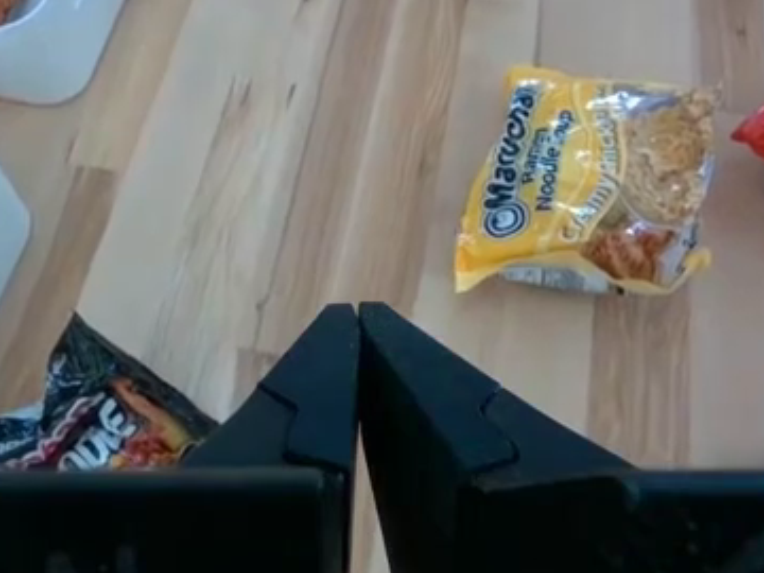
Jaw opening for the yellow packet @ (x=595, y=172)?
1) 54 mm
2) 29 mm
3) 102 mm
3
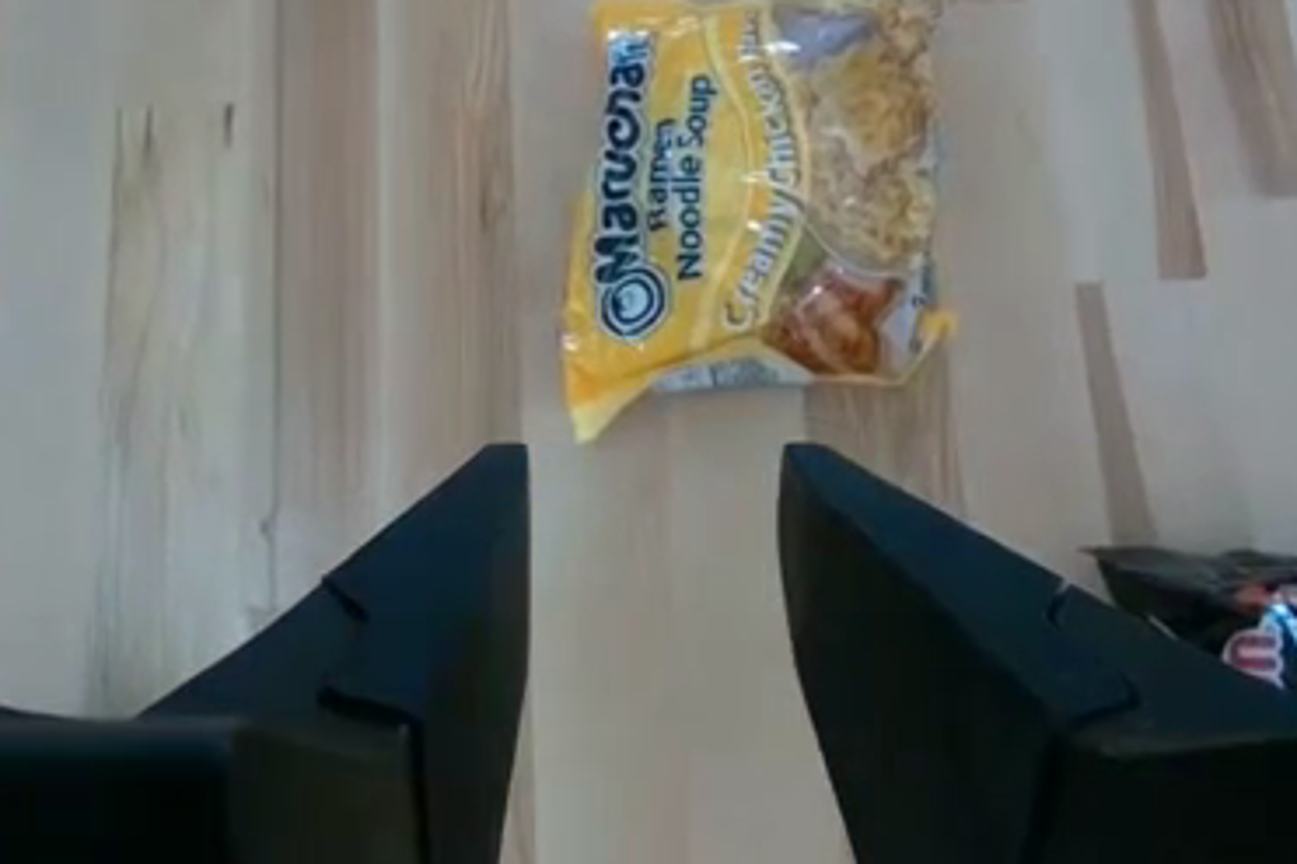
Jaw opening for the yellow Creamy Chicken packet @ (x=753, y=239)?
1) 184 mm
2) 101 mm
2
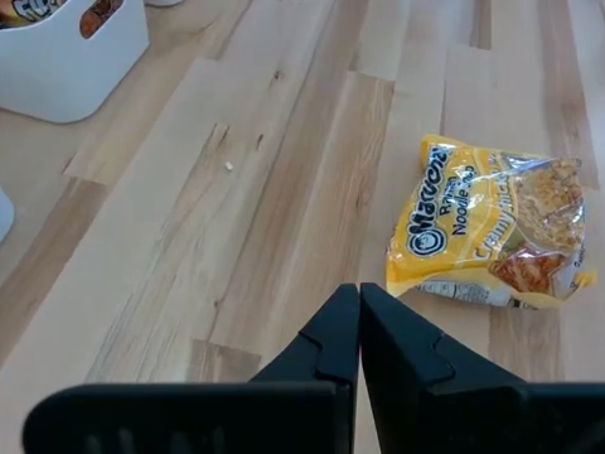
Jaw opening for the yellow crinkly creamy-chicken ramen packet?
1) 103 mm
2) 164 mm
1
